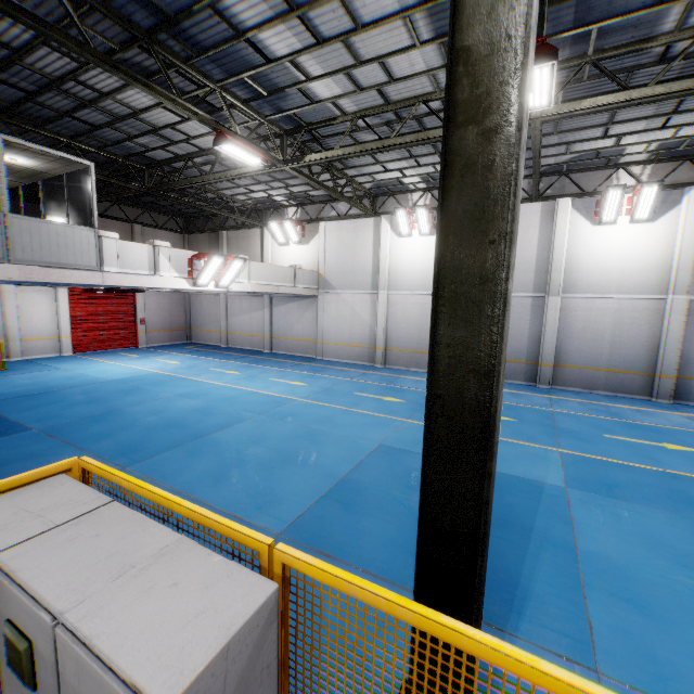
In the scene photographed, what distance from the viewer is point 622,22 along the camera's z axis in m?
6.86

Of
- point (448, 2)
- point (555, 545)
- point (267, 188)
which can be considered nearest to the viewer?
point (555, 545)

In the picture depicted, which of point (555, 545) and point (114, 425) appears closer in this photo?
point (555, 545)

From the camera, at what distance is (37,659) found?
158 centimetres

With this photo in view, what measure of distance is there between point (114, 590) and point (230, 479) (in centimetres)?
556

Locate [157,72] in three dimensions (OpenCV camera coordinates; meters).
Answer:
(-4.79, -6.96, 8.78)

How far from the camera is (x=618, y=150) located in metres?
12.4

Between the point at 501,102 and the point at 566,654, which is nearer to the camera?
the point at 501,102

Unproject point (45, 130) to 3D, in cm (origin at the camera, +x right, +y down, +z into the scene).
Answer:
(-1050, -752, 1206)

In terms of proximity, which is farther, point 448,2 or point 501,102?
point 448,2

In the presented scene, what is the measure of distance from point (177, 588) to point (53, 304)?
23384mm

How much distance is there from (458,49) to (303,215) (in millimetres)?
19861

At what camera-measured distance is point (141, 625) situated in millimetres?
1443

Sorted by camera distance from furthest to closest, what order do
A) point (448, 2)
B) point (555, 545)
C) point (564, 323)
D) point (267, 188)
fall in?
1. point (267, 188)
2. point (564, 323)
3. point (448, 2)
4. point (555, 545)

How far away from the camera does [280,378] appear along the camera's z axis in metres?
15.5

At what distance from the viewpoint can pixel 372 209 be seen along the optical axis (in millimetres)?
18234

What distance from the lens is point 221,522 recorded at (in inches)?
80.3

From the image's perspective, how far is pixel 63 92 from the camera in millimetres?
9773

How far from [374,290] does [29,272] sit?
45.7 feet

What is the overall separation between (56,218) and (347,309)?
1636cm

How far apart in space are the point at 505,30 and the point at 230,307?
2426 centimetres

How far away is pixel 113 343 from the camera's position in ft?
72.0

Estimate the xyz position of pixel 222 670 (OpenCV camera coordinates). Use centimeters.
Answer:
(-49, 129, 138)
